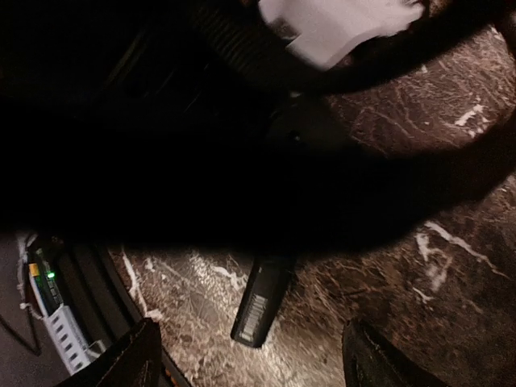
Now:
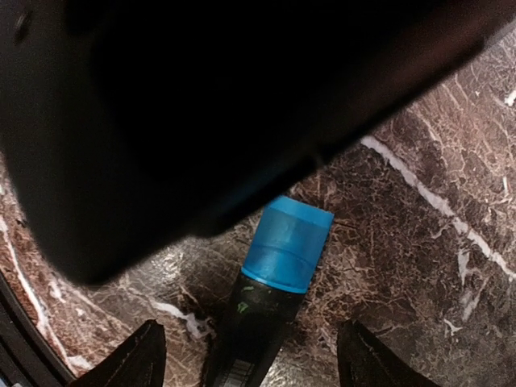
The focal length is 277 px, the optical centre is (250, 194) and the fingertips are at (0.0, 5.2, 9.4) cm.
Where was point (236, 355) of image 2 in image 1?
[256, 294]
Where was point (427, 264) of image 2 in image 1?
[390, 243]
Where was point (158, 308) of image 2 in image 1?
[214, 270]
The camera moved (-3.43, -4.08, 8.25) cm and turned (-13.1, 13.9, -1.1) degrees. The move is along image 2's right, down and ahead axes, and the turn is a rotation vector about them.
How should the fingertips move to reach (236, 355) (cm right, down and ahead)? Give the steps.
In image 1: (256, 294)
Lens distortion: too large to triangulate
Depth: about 9.9 cm
Right of the camera: about -0.6 cm
Down from the camera: about 6.6 cm
From the fingertips = (right, down, depth) - fingertips = (-0.6, 6.6, 9.9) - (0.0, 5.2, 9.4) = (-0.6, 1.4, 0.5) cm
Between the fingers? maybe
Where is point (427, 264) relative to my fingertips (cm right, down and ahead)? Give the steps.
In image 1: (390, 243)
Lens distortion: too large to triangulate
Depth: about 11.2 cm
Right of the camera: about 8.6 cm
Down from the camera: about 3.4 cm
From the fingertips = (right, down, depth) - fingertips = (8.6, 3.4, 11.2) - (0.0, 5.2, 9.4) = (8.6, -1.8, 1.8) cm
Between the fingers? no
